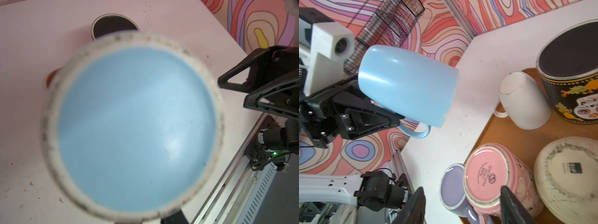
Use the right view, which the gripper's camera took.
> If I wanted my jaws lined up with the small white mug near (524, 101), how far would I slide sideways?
Close to 12.0 centimeters to the right.
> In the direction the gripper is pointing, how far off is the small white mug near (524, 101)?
Estimated 17.0 centimeters.
